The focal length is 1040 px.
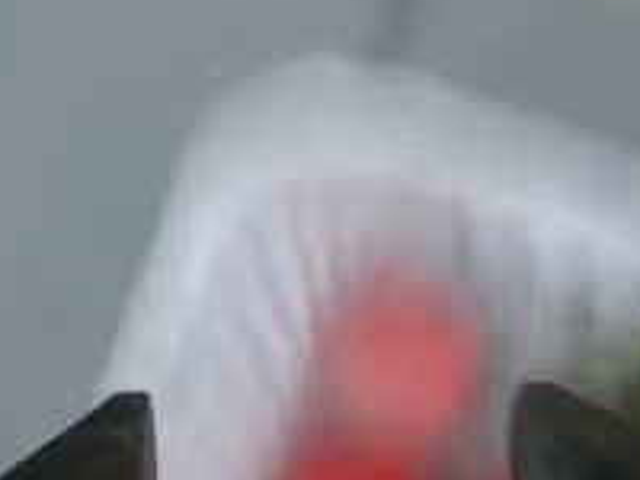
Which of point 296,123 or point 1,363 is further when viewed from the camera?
point 1,363

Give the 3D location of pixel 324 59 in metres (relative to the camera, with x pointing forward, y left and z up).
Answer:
(0.237, 0.000, 0.041)

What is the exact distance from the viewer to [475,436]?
8.95 inches

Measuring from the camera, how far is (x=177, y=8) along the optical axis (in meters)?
0.248

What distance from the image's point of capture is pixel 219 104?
24.6 cm

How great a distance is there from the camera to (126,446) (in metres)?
0.089

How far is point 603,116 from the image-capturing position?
0.220 metres

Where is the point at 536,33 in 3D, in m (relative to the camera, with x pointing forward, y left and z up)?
(0.223, -0.045, 0.043)

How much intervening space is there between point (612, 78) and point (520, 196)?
1.20 inches

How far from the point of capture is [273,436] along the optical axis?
9.68 inches

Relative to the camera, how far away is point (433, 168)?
232 mm

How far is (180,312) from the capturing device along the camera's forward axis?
25.3 cm

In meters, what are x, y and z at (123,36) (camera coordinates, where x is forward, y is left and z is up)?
(0.253, 0.049, 0.050)

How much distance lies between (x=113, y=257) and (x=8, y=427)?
5.7 centimetres

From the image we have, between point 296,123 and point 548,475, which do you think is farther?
point 296,123

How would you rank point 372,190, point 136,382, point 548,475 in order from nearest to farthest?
1. point 548,475
2. point 372,190
3. point 136,382

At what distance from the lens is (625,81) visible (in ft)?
0.718

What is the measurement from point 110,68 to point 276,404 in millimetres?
92

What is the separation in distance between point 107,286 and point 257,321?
0.042 m

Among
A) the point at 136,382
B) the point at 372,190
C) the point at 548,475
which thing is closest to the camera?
the point at 548,475

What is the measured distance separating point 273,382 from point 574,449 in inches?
6.30

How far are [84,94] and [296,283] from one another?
0.073 meters
